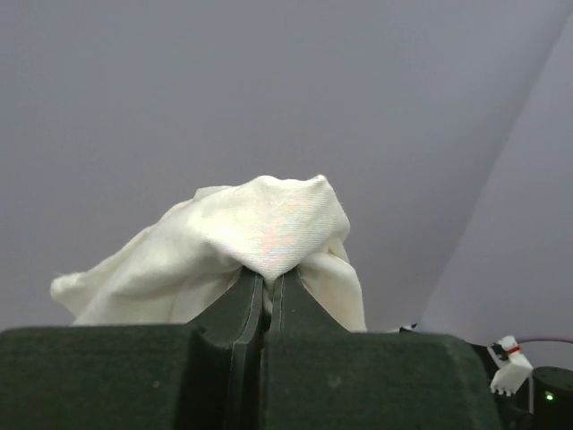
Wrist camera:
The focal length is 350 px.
Work out whether pixel (x=3, y=141) or pixel (x=438, y=187) is the more distant one.
Pixel (x=438, y=187)
In the actual world, pixel (x=312, y=164) is how far from pixel (x=253, y=313), in cm? Roughly is fine.
Approximately 55 cm
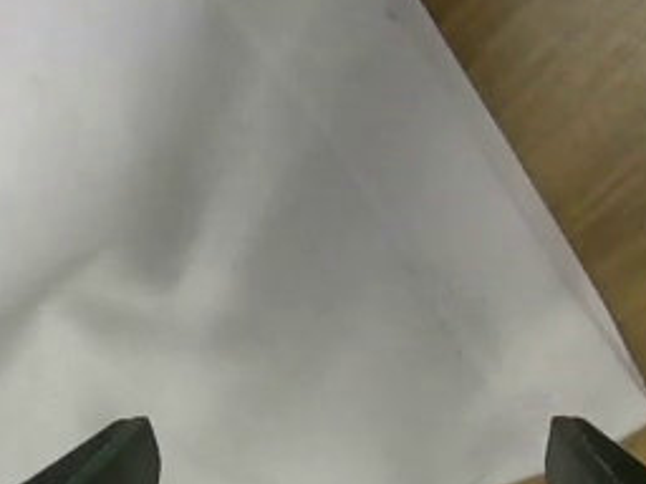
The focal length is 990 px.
In the actual world, pixel (x=415, y=394) is how far from pixel (x=326, y=175), in cm? Roughly is fine.
Approximately 5 cm
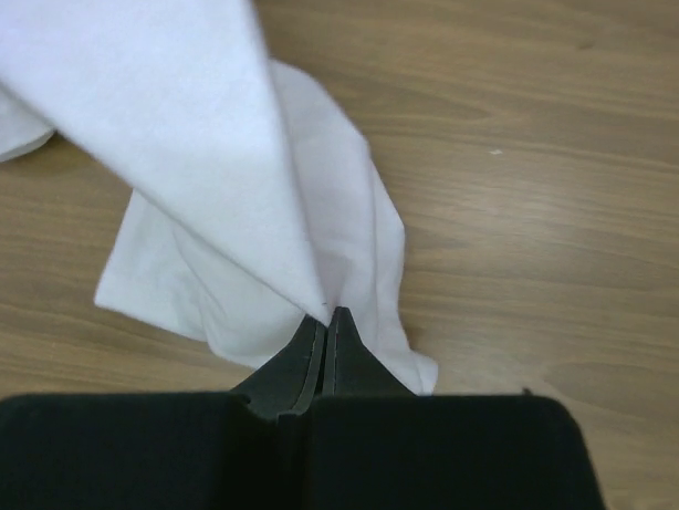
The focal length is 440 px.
In the actual world, pixel (x=351, y=352) is how far from pixel (x=450, y=164), in cm? Roughly is fine.
Approximately 17 cm
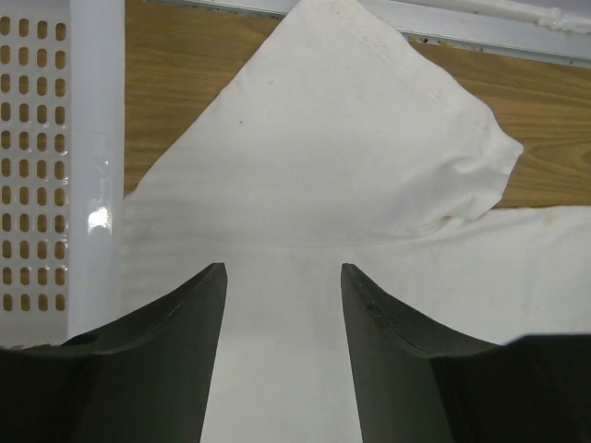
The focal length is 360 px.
In the actual world, pixel (x=321, y=117) is how far from pixel (x=350, y=180), in cm? Roughly is fine.
Approximately 5 cm
